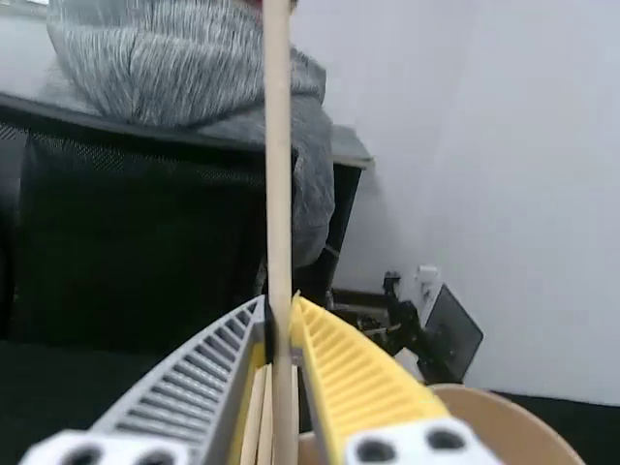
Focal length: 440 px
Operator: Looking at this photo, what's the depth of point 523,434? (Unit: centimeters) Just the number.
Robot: 19.0
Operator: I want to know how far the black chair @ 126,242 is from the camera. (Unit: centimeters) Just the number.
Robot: 60.6
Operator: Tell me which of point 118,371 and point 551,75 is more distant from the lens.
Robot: point 551,75
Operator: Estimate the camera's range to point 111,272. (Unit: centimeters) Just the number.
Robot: 62.9
